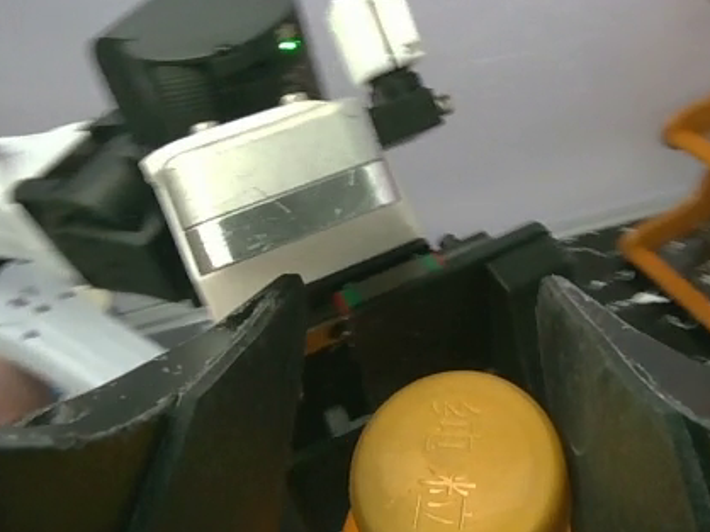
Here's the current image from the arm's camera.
Lateral offset, tool tip to the bottle at (459, 519)? Tell me briefly.
About 0.7 centimeters right.
